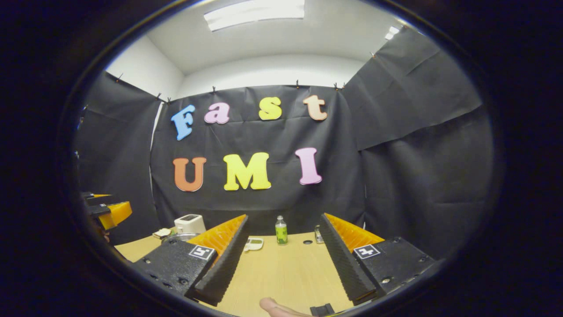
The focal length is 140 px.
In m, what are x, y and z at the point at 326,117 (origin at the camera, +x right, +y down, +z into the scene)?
(0.378, -0.422, 1.112)

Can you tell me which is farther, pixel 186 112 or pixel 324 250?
pixel 186 112

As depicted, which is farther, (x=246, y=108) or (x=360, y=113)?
(x=246, y=108)

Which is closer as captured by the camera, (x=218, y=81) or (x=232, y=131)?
(x=232, y=131)

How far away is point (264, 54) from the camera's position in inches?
69.66

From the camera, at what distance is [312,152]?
1.062 meters

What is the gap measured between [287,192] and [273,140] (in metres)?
0.458

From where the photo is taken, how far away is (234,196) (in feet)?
3.303

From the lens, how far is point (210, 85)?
1649 millimetres

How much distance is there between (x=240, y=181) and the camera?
103.2 centimetres

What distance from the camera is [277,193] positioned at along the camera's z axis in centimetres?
101.8

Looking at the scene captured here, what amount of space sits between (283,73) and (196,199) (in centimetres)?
205.3

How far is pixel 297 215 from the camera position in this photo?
39.17 inches

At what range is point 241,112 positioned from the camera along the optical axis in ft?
3.696

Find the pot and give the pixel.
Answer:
[180, 238]

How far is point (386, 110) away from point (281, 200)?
1.016m

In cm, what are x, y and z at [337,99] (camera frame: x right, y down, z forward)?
(51.6, -66.2, 114.3)

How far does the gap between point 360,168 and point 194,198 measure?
4.465 ft
